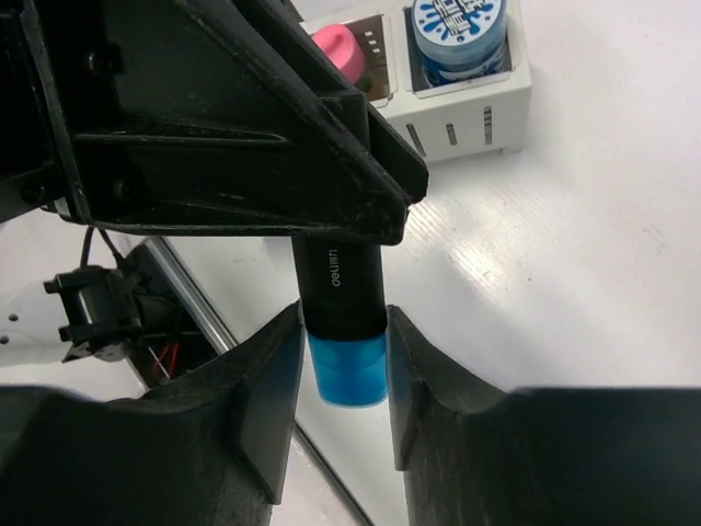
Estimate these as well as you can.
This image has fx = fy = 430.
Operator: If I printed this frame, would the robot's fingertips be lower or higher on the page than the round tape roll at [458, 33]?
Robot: Lower.
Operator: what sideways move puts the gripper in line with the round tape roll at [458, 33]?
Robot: 7.1 cm to the right.
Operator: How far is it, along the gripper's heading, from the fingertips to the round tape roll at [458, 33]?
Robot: Approx. 22.2 cm.
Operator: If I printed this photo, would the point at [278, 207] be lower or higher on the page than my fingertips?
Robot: Higher.
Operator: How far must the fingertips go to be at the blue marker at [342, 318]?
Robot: Approx. 1.6 cm.
